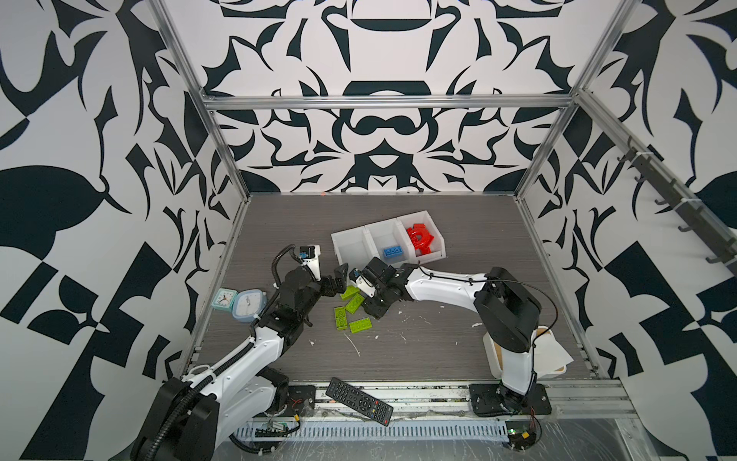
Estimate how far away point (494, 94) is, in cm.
95.7
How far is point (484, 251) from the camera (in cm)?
102.5
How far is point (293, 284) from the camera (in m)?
0.630
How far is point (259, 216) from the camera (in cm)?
122.5
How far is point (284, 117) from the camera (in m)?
1.015
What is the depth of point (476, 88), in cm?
94.5
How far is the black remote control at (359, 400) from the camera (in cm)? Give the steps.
Edge pixels: (327, 384), (391, 417)
True size ~ 18.0 cm
Apparent size = sqrt((391 - 327)**2 + (417 - 384)**2) = 72 px
Focal length ~ 290 px
Distance = focal length * true size / apparent size = 290 * 18.0 / 72 = 72.5 cm
